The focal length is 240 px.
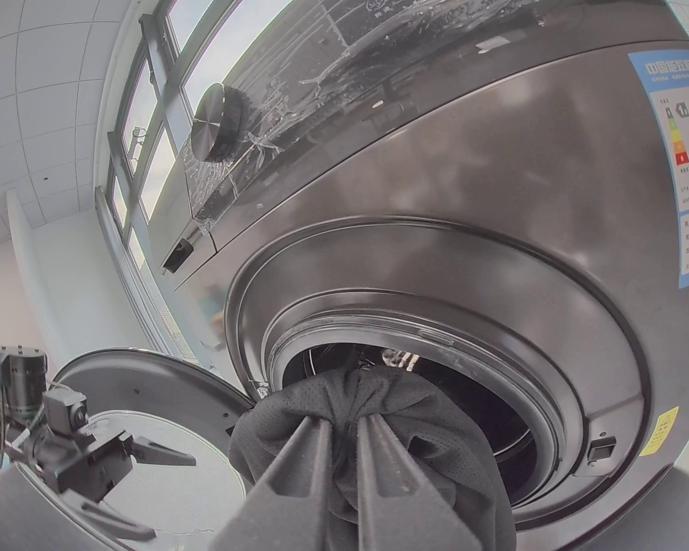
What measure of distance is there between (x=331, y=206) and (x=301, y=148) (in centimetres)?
3.9

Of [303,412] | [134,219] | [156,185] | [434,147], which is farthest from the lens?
[134,219]

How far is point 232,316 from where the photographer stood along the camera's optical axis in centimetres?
25.7

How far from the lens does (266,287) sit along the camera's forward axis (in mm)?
207

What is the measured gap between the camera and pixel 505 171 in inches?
3.41

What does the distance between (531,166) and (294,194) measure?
128mm

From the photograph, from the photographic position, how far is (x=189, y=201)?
0.199 metres

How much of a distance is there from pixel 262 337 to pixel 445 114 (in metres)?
0.252

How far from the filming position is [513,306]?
4.37 inches

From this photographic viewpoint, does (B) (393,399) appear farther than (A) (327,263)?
No

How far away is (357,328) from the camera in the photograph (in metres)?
0.168

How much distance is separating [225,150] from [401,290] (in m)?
0.155

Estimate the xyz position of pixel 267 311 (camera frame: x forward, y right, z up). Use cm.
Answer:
(22.3, -7.4, -3.5)

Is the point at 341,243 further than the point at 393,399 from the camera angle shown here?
Yes

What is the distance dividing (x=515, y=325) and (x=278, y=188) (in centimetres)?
16.6

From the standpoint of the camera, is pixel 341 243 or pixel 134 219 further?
pixel 134 219

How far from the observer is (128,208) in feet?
6.658

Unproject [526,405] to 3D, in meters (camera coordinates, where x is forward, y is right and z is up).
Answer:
(0.122, 0.122, -0.086)

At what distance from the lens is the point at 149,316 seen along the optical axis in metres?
2.795

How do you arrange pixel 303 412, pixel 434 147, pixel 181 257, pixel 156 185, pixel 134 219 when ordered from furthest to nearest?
pixel 134 219, pixel 156 185, pixel 181 257, pixel 434 147, pixel 303 412

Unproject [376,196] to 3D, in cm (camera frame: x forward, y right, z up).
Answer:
(12.1, 1.7, 4.1)

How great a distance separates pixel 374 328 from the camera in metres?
0.160

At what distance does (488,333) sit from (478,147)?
0.101 m
